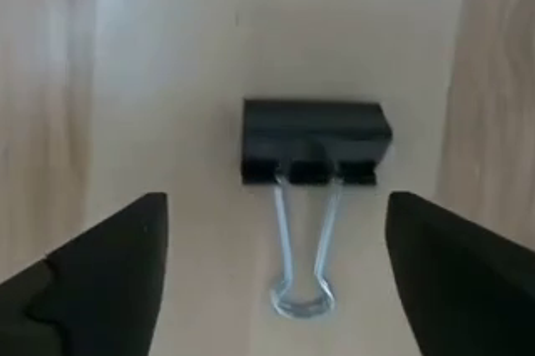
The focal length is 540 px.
How much distance separates the camera from the black binder clip at x=315, y=142? Answer in centimetres.
=> 12.6 centimetres
vertical distance from gripper axis to the black binder clip at x=315, y=142 (tool frame)? Answer in centimetres.
=> Up 0.9 centimetres
Find the left/right offset of the black binder clip at x=315, y=142 relative to the tips of the gripper. Answer in centimetres.
=> Right 0.9 centimetres
